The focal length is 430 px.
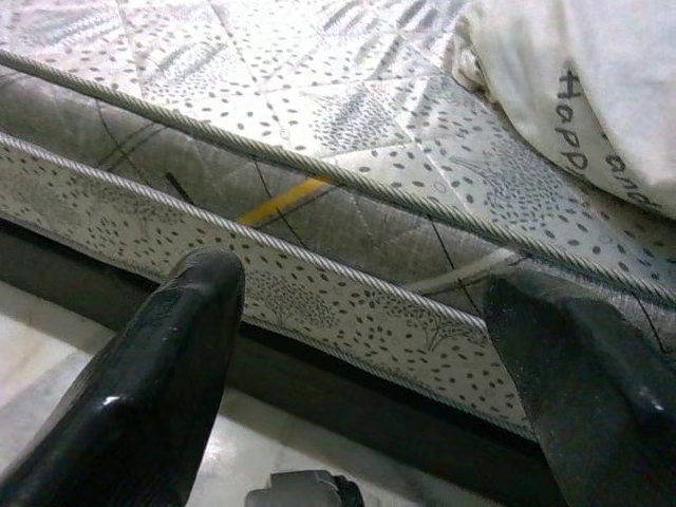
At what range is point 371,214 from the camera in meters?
0.313

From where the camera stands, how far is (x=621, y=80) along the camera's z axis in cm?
26.9

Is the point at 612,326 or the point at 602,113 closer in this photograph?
the point at 612,326

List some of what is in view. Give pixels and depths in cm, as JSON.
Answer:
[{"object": "bed", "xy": [318, 305], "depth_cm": 38.7}]

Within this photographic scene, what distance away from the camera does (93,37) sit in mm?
413

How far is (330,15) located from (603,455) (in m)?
0.552

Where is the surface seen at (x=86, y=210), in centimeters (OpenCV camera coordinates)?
(-25.0, -4.0, 42.2)

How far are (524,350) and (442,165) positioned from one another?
27.2 centimetres

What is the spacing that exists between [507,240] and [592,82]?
0.116 m

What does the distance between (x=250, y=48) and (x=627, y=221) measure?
1.233ft

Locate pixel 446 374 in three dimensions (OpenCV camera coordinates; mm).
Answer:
(97, 112, 389)

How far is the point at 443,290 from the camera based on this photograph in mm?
318

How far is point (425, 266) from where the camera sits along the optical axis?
313 millimetres

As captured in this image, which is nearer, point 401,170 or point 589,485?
point 589,485

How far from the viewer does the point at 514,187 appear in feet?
1.086

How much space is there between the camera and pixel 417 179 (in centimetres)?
32.5

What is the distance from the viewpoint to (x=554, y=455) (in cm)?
7.5

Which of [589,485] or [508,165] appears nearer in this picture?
[589,485]
